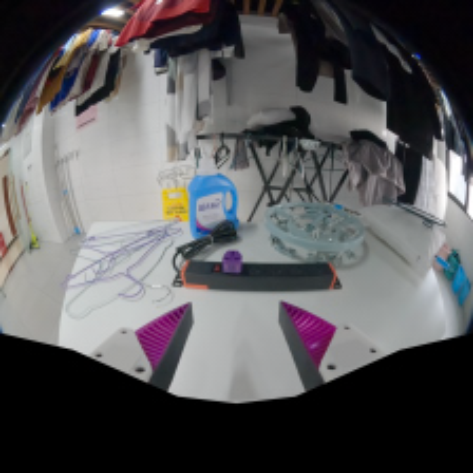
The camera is 28 cm above the table.
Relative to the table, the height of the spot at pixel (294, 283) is 2 cm.
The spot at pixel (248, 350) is 0 cm above the table.
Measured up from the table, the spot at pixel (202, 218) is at 6 cm.
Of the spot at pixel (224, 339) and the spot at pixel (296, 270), the spot at pixel (296, 270) is higher.
